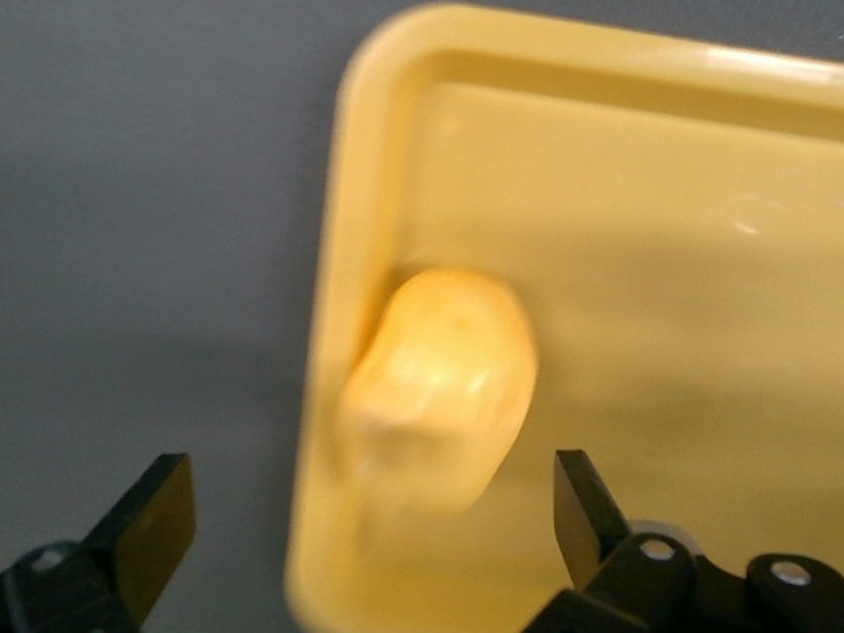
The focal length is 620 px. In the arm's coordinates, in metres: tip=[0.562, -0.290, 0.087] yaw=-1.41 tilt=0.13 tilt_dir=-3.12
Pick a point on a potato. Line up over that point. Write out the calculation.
Potato: at (440, 386)
Spot straight below the gripper: (388, 393)
Offset right in the picture ~ 0.019 m
Offset up in the picture ~ 0.002 m
Picture right, in the arm's axes = (cos(yaw), sin(yaw)) = (cos(-1.41), sin(-1.41)) = (0.160, -0.987)
Picture up, in the arm's axes = (-sin(yaw), cos(yaw)) = (0.987, 0.160)
Move = offset right * picture right + offset up * picture up = 0.019 * (0.160, -0.987) + 0.002 * (0.987, 0.160) = (0.005, -0.018) m
Target = tip + move = (0.562, -0.290) + (0.005, -0.018) = (0.567, -0.308) m
Length of the move = sqrt(0.005**2 + (-0.018)**2) = 0.019 m
Lined up already (within 0.02 m)? 0.019 < 0.02, so yes
